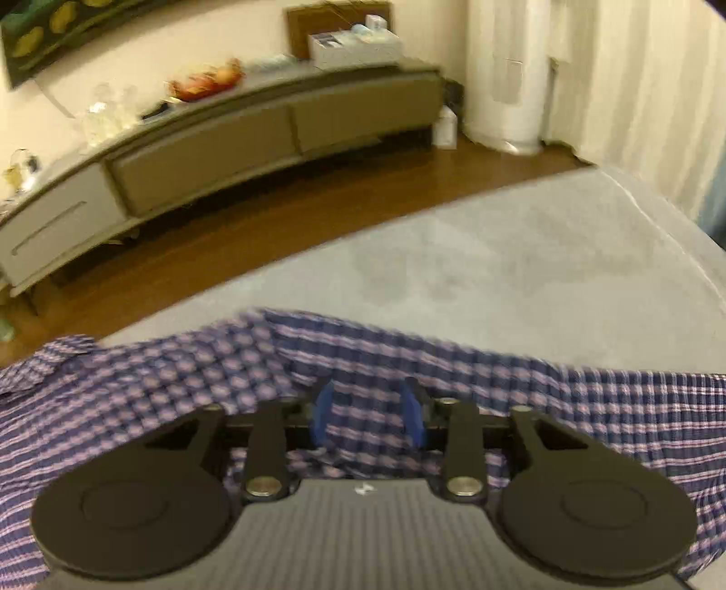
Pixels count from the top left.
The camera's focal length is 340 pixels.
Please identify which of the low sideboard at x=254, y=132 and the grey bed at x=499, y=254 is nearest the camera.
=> The grey bed.
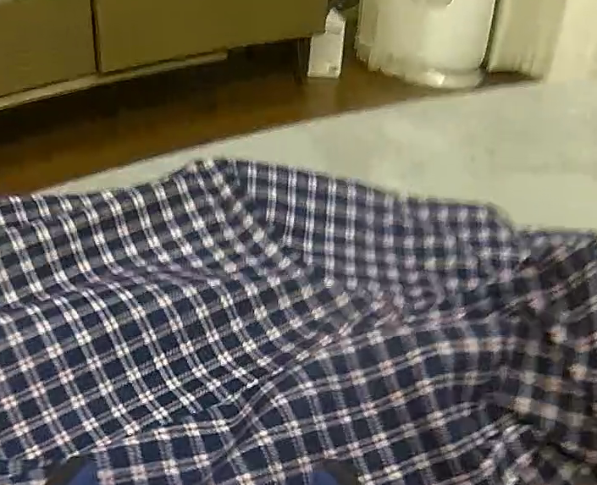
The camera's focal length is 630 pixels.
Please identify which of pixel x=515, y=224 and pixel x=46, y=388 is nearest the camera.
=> Pixel x=46, y=388.
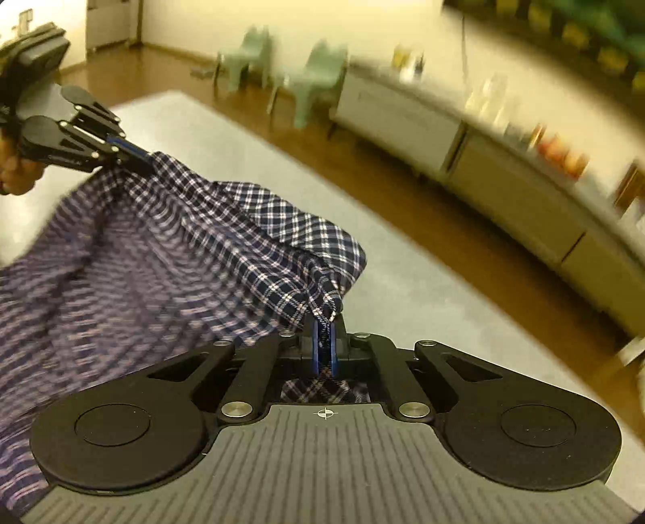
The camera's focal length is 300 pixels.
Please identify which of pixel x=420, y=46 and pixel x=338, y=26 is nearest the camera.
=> Pixel x=420, y=46.
